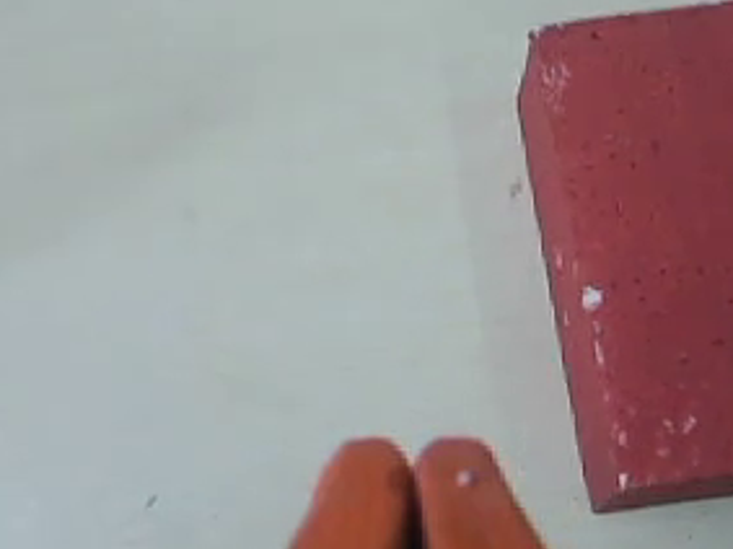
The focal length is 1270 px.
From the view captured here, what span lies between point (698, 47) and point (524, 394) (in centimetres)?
10.3

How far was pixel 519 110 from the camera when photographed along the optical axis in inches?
14.22

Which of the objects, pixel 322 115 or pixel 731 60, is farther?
pixel 322 115

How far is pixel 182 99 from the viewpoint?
0.373 meters

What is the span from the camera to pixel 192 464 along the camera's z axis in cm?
34.4

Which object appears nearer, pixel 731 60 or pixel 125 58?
pixel 731 60

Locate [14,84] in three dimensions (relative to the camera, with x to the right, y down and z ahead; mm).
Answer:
(-103, -56, 374)

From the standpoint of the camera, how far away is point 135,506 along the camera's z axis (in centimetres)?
34.2

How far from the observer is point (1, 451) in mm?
346

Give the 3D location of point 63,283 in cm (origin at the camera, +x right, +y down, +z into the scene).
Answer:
(-8.4, 0.2, 35.8)

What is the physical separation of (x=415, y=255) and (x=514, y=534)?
264 mm

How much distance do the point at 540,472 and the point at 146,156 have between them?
0.142 meters

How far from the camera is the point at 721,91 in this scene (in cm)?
31.9

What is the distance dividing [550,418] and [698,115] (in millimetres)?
91

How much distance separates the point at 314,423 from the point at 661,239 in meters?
0.106

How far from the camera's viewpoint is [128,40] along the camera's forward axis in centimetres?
37.8

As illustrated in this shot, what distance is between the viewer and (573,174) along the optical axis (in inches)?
12.35

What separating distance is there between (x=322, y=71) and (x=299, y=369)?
9.0cm

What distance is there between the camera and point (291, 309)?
35.6 cm

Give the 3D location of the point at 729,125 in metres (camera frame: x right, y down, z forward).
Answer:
(0.091, -0.037, 0.317)
